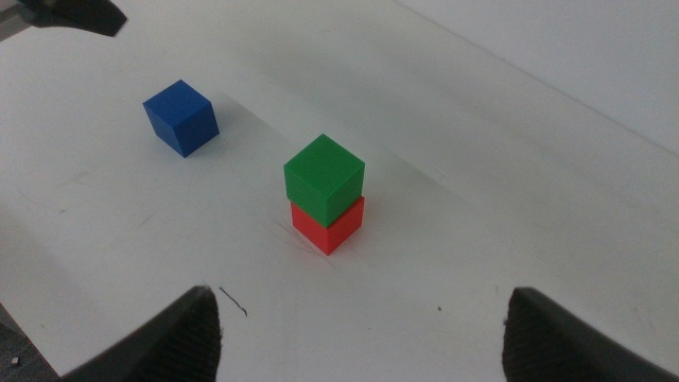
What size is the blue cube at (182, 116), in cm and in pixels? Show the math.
Actual size ≈ 6.8 cm
Endpoints: (164, 90), (201, 145)
Size in the image = √((201 − 164)² + (145 − 90)²) = 66 px
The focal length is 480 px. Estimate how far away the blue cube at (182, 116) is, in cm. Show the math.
Depth = focal length × actual size ÷ size in the image = 480 × 6.8 ÷ 66 = 49.5 cm
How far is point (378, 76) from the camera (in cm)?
60.0
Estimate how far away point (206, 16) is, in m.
0.650
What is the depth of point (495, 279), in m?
0.467
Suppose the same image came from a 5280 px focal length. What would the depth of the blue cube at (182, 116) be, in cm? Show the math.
Depth = focal length × actual size ÷ size in the image = 5280 × 6.8 ÷ 66 = 544.0 cm
